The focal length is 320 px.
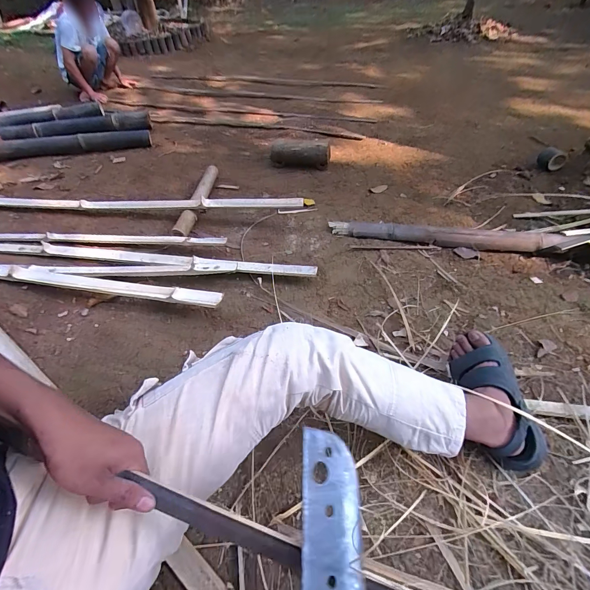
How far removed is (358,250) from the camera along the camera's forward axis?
114.5 centimetres

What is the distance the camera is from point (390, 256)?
112.0cm

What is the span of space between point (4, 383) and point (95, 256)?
0.929 meters

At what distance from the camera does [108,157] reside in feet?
6.002

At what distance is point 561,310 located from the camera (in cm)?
89.2

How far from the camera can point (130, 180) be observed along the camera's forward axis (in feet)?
5.268

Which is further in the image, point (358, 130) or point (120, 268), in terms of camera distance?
point (358, 130)

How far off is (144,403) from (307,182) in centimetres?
135.9

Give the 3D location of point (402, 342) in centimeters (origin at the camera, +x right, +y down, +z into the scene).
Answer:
(27.8, 12.0, 83.5)

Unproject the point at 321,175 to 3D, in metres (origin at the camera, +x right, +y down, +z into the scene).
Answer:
(0.136, -0.605, 1.620)

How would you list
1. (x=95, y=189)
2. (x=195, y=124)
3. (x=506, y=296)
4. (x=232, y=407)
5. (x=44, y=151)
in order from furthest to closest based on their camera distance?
(x=195, y=124) → (x=44, y=151) → (x=95, y=189) → (x=506, y=296) → (x=232, y=407)

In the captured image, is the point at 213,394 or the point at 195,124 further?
the point at 195,124

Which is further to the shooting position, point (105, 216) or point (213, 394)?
point (105, 216)

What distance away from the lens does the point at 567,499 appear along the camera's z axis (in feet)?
1.857

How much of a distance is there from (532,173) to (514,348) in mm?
1274

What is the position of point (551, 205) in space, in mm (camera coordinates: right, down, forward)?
(1119, -391, 1409)

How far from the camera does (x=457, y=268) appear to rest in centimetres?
106.3

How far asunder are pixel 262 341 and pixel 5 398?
297 millimetres

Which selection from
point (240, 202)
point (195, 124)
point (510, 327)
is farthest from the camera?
point (195, 124)

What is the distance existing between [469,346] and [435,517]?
1.098 feet

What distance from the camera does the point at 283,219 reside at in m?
1.318

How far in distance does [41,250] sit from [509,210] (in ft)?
5.892

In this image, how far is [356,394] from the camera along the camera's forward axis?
1.670ft
